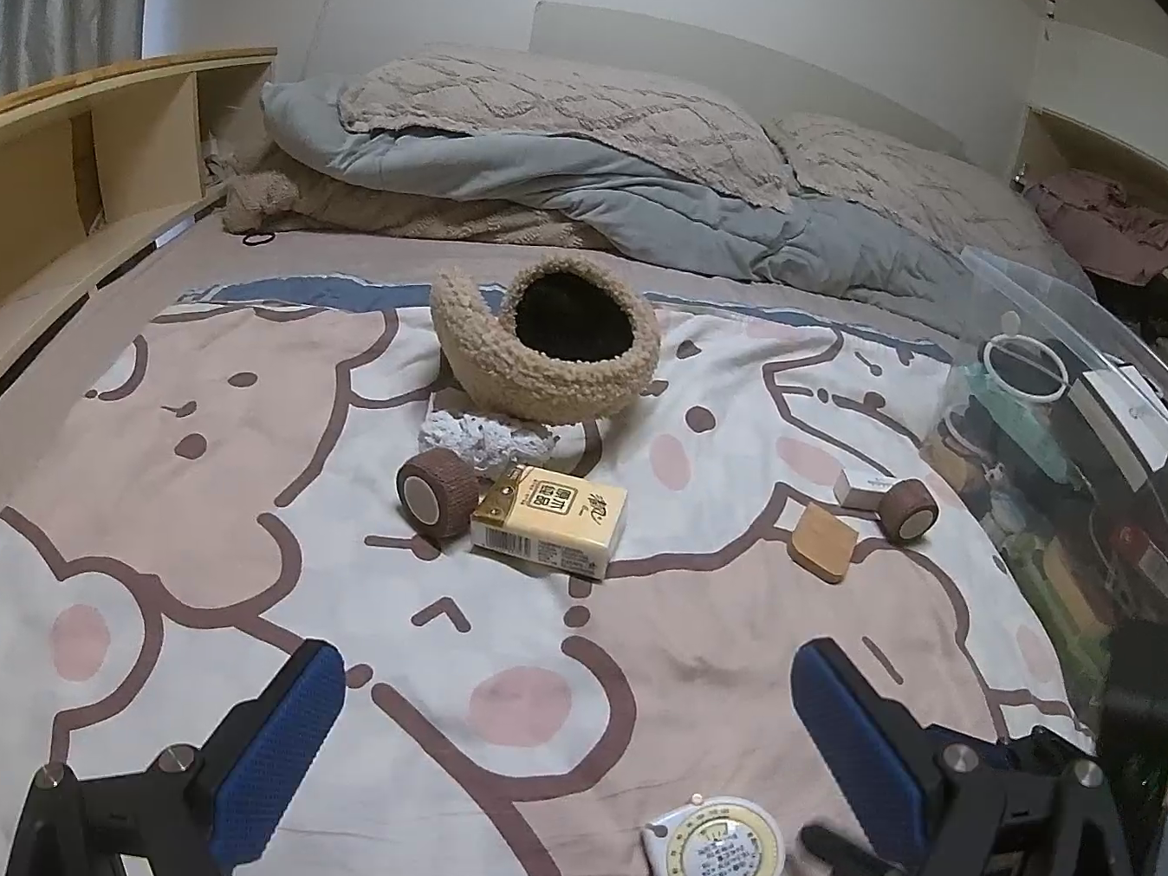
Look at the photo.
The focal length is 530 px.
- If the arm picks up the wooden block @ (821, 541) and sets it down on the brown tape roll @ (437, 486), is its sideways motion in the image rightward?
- no
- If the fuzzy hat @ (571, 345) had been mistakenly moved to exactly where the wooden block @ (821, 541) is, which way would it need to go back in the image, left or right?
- left
